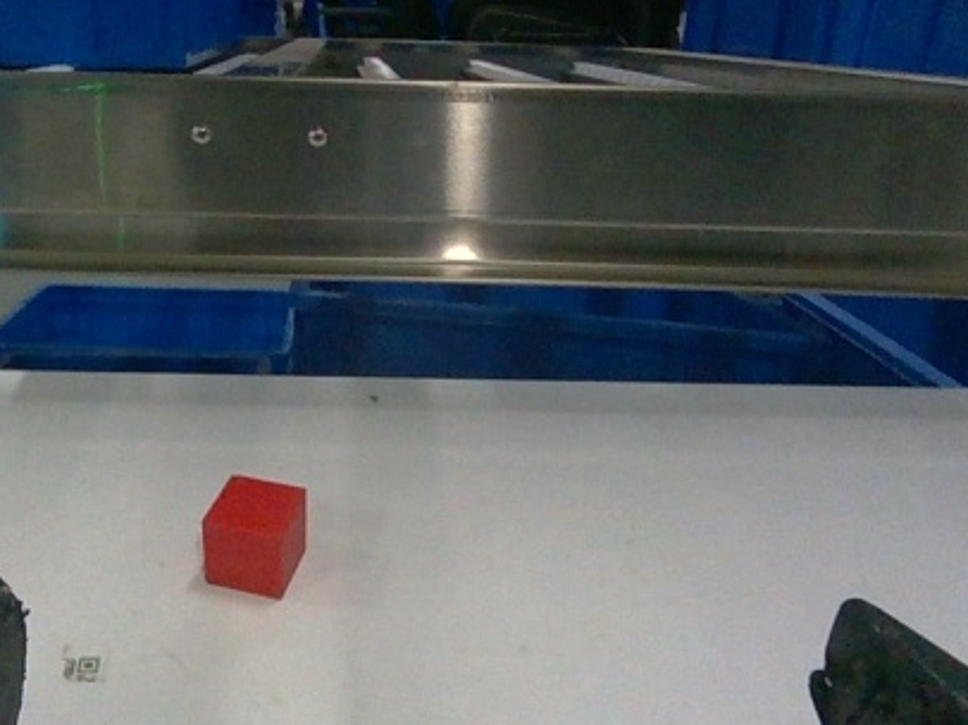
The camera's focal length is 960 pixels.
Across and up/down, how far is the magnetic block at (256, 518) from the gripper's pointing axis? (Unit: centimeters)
left: 4.8 centimeters, then down: 16.5 centimeters
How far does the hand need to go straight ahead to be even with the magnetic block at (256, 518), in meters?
approx. 0.244 meters
